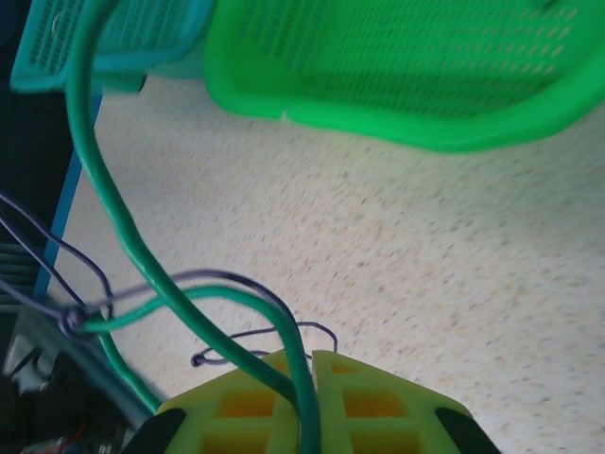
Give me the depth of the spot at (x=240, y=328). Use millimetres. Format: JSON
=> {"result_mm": 336}
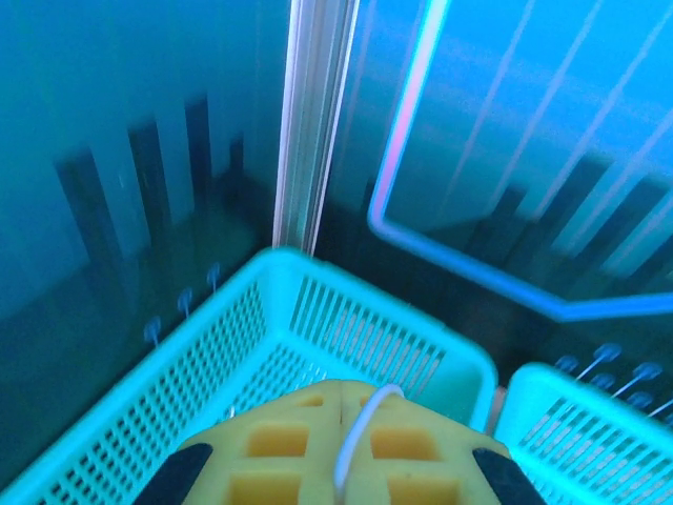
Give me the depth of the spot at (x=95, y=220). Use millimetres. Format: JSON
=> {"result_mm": 229}
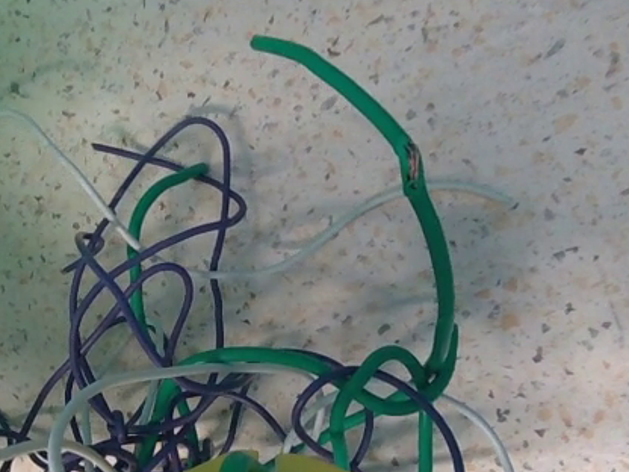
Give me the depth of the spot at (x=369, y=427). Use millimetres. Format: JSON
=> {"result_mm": 149}
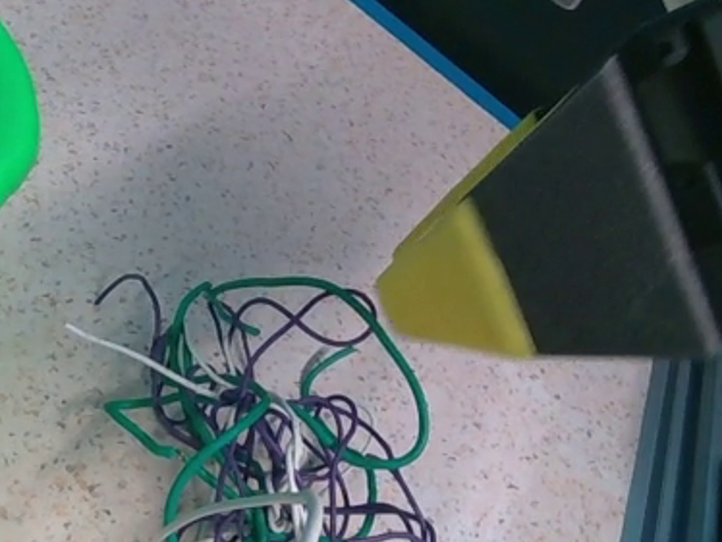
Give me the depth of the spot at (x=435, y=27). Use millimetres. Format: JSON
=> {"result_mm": 619}
